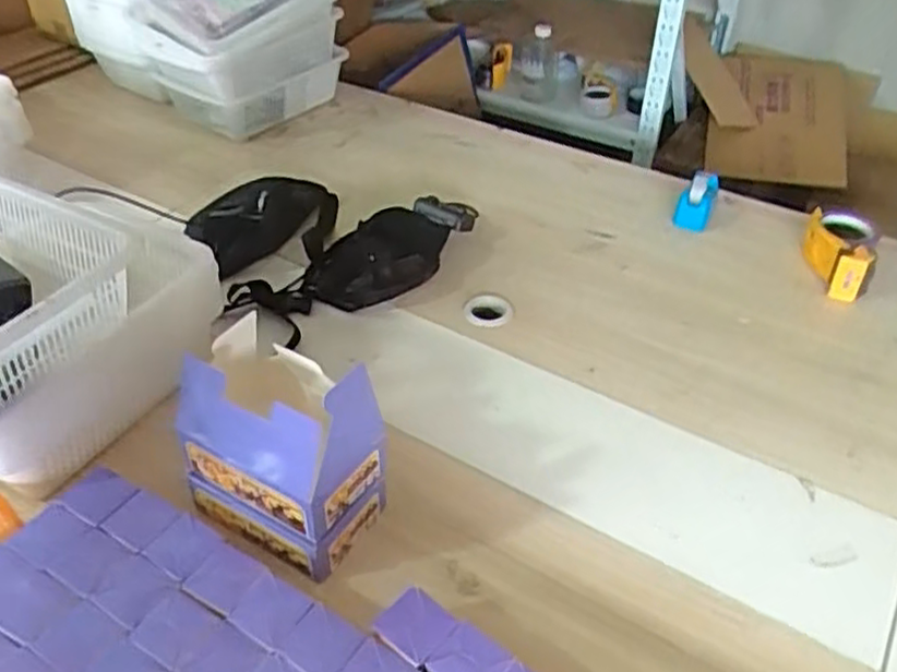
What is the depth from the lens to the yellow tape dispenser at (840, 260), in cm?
121.5
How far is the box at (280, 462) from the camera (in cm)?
80.3
